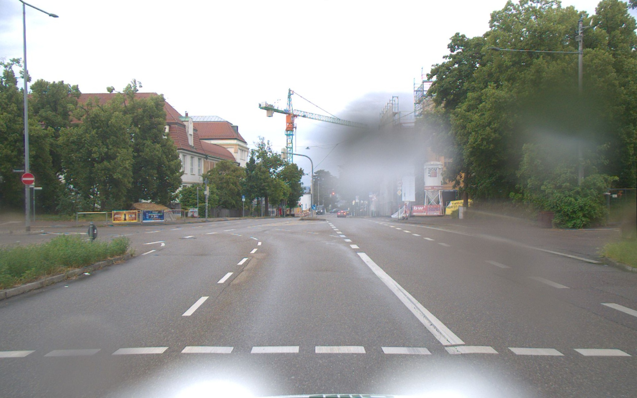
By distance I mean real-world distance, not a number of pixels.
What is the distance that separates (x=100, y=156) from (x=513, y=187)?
1300 inches

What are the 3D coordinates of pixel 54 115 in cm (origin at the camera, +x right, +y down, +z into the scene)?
(-2648, -754, 5278)

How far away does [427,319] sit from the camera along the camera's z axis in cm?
712

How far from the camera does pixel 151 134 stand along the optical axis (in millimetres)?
54518

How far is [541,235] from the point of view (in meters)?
24.1

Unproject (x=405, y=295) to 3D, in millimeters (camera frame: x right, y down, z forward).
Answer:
(1347, 1561, 8798)

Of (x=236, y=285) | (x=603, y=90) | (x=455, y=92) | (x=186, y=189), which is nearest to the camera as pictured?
(x=236, y=285)

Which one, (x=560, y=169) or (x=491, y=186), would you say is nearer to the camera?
(x=560, y=169)

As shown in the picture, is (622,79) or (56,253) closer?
(56,253)

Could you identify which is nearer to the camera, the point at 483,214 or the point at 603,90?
the point at 603,90

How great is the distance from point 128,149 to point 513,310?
4659cm

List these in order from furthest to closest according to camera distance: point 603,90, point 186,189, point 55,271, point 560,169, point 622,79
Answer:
point 186,189, point 622,79, point 603,90, point 560,169, point 55,271

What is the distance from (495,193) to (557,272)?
2917 cm

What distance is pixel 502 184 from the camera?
3885cm

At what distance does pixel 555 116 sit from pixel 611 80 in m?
4.77

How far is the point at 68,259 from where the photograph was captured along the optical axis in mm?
12242

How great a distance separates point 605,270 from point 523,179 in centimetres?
2211

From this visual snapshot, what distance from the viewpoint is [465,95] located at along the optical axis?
130 ft

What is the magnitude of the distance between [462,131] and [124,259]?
87.7 feet

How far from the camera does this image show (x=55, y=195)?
48.9 meters

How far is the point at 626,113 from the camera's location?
1500 inches

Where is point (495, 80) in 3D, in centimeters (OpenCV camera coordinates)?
(1220, -780, 3810)

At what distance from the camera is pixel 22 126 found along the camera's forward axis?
45.8 meters
